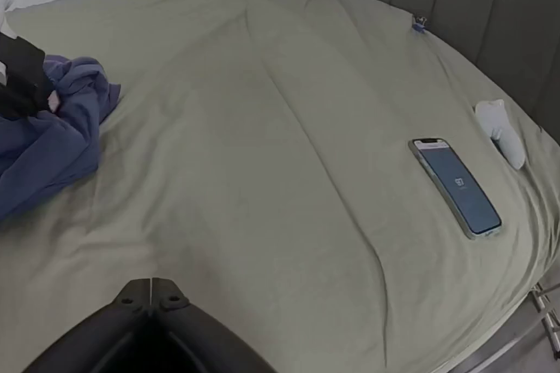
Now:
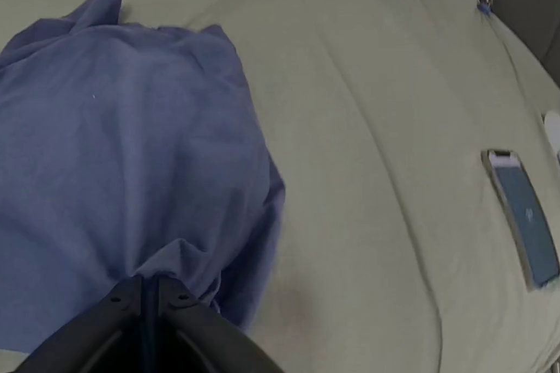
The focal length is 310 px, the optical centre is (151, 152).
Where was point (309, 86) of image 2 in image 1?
[256, 111]
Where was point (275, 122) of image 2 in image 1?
[230, 138]
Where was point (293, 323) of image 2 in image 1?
[253, 266]
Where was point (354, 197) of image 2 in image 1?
[292, 183]
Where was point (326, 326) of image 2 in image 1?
[279, 267]
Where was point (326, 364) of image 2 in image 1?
[284, 293]
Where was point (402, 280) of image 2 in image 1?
[336, 234]
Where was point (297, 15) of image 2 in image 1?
[248, 58]
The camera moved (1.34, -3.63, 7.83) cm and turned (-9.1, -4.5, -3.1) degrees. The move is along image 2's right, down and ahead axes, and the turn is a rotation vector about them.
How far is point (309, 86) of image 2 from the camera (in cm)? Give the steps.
Same point in image 1: (256, 111)
Lens distortion: too large to triangulate
Depth: about 25.2 cm
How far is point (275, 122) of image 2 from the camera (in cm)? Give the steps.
Same point in image 1: (230, 138)
Lens distortion: too large to triangulate
Depth: about 22.9 cm
